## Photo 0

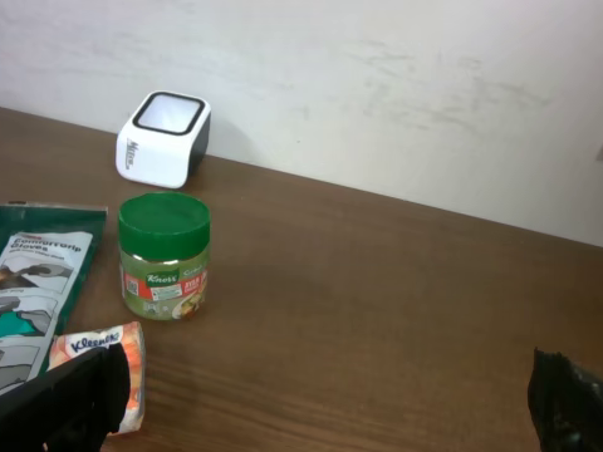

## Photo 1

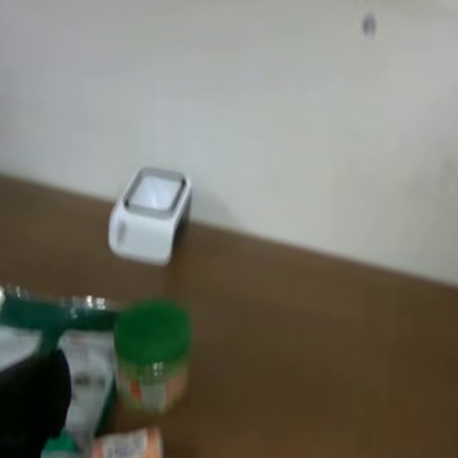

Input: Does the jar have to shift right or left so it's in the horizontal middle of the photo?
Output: right
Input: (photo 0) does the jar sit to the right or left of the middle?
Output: left
